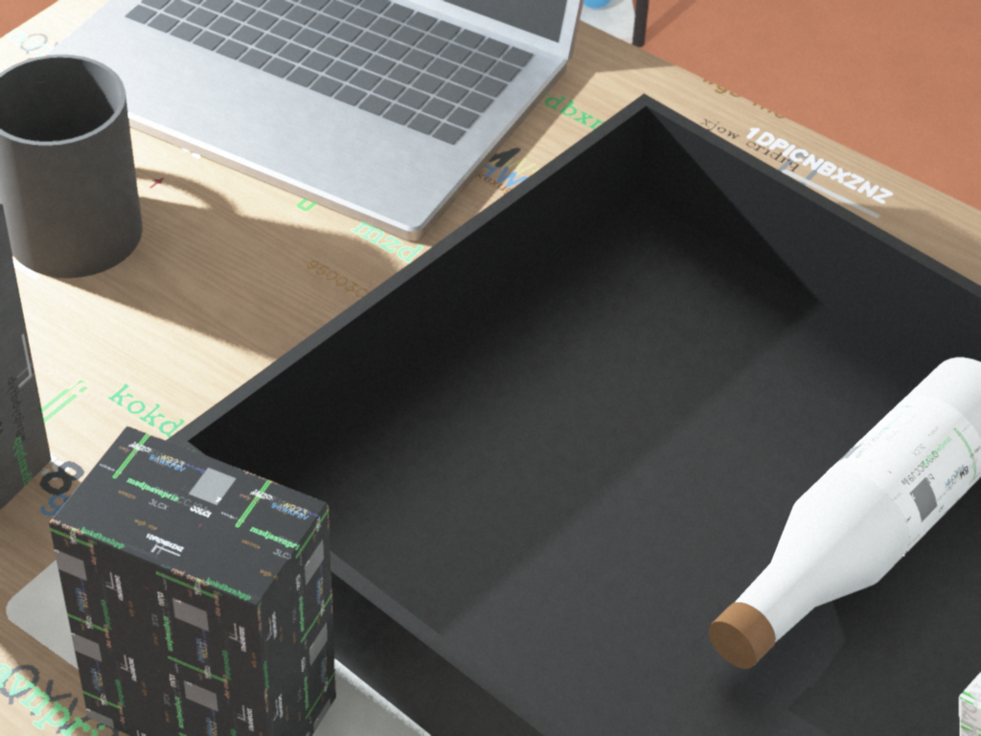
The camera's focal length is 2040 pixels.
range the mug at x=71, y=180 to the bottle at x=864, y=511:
0.50 m
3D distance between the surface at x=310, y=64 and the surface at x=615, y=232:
0.25 m
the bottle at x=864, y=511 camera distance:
1.07 m
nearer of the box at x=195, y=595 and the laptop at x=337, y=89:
the box
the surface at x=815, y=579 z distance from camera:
1.05 m
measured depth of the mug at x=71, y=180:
1.20 m
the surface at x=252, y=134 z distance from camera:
1.33 m
